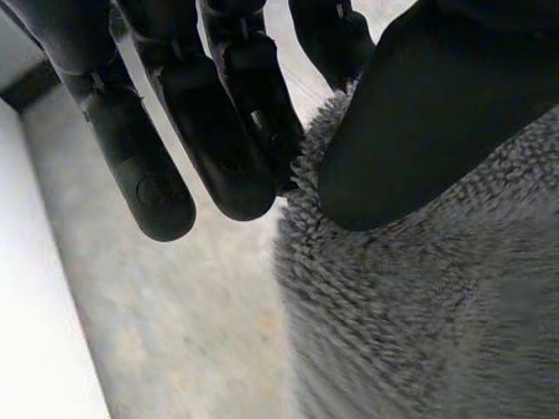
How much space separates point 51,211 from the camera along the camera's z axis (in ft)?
3.116

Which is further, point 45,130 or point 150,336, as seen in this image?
point 45,130

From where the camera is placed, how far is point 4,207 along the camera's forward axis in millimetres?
823

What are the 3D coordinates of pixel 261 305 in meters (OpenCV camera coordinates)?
(-0.026, 0.145, 0.725)

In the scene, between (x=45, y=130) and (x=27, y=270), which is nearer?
(x=27, y=270)

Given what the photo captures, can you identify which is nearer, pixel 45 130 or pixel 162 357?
pixel 162 357

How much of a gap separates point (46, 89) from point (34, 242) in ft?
1.467

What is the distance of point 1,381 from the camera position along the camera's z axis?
0.574m

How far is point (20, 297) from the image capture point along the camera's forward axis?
27.88 inches

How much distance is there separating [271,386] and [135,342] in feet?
0.780

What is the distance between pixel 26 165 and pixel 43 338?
44.0cm

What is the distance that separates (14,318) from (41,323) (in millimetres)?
53

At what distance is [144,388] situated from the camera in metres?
0.726

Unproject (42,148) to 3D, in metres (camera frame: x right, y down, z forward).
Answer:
(-0.493, -0.126, 1.038)

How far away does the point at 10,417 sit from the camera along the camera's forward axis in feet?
1.816

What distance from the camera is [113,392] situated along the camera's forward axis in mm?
738

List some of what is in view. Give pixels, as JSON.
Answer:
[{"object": "shared towel", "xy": [500, 334]}]

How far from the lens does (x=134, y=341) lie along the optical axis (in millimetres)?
767
